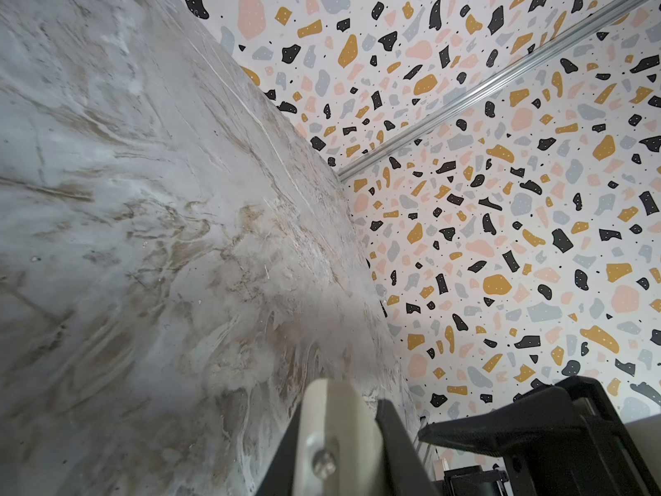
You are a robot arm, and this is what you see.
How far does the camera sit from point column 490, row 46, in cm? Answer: Estimated at 70.1 cm.
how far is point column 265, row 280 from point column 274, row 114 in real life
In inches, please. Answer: Best guess: 15.5 in.
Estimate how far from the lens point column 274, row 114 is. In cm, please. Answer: The camera is 59.4 cm from point column 274, row 114.
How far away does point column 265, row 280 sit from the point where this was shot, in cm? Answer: Approximately 33.6 cm.
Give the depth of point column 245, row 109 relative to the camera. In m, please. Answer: That's 0.480 m.
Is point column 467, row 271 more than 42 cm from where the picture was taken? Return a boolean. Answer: true
